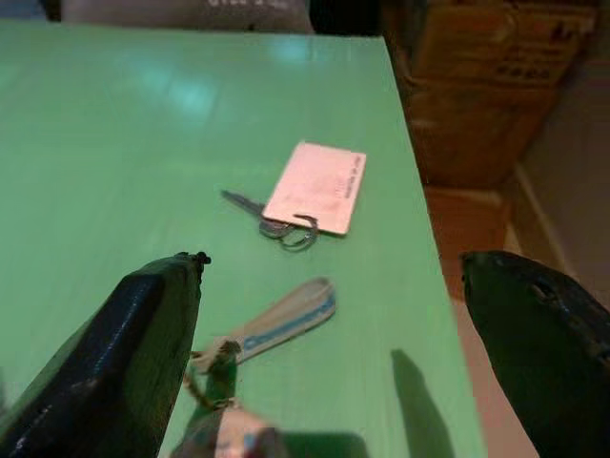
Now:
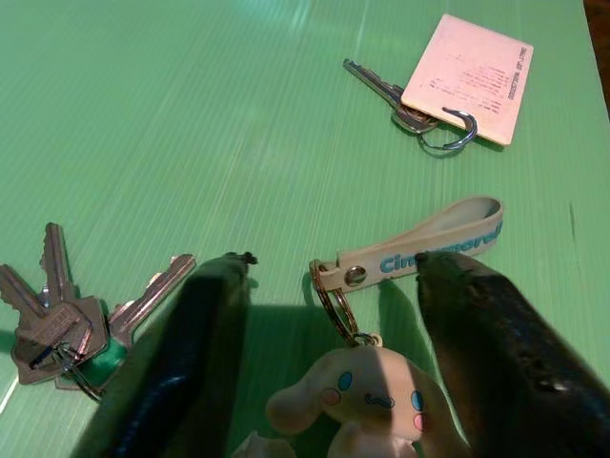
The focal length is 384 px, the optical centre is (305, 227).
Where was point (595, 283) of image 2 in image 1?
[414, 328]
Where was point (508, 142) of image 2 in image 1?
[345, 231]
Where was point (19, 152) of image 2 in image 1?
out of view
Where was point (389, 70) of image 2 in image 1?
[255, 192]
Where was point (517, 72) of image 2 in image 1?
[352, 176]
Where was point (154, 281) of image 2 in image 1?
hidden
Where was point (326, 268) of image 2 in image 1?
[200, 355]
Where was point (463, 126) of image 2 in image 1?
[309, 225]
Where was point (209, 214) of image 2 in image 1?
hidden
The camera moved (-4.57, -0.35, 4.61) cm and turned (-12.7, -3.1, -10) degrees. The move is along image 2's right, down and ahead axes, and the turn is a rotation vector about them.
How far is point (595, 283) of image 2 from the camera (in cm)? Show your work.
Match in image 1: (414, 328)
Lens distortion: small
With the camera's turn undone = (414, 328) rotated by (12.7, 3.1, 10) degrees = (421, 260)
Parallax in x = 421 - 595 = -174 px
Pixels from centre = 421 - 305 = 116 px
Depth = (focal length × move right - pixels from centre × move ahead) / parallax = (384 × (-4.57) - 116 × 4.61) / (-174) = (-1754.88 - 534.76) / (-174) = -2289.64 / (-174) = 13.2 cm
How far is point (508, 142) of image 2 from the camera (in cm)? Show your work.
Match in image 1: (345, 231)
Lens distortion: small
With the camera's turn undone = (345, 231) rotated by (12.7, 3.1, 10) degrees = (373, 154)
Parallax in x = 373 - 508 = -135 px
Pixels from centre = 373 - 305 = 68 px
Depth = (focal length × move right - pixels from centre × move ahead) / parallax = (384 × (-4.57) - 68 × 4.61) / (-135) = (-1754.88 - 313.48) / (-135) = -2068.36 / (-135) = 15.3 cm
